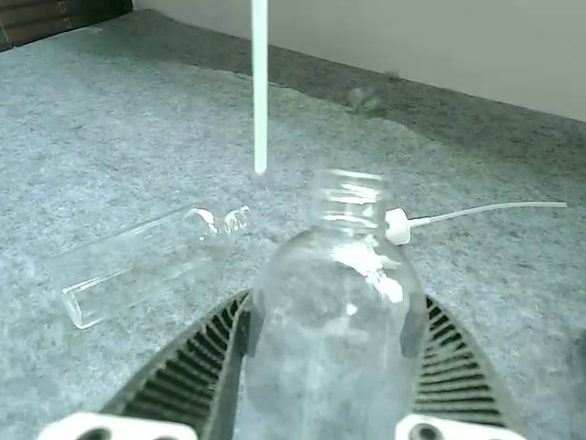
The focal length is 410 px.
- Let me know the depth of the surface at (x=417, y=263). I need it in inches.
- About 10.1 in.
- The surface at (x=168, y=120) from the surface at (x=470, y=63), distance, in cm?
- Looks like 30.3 cm.
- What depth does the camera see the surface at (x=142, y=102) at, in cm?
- It's about 42.8 cm away.
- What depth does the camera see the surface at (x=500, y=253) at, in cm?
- Its depth is about 26.3 cm.
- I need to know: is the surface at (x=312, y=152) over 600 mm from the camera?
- Nope.
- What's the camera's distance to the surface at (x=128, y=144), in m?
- The camera is 0.367 m from the surface at (x=128, y=144).
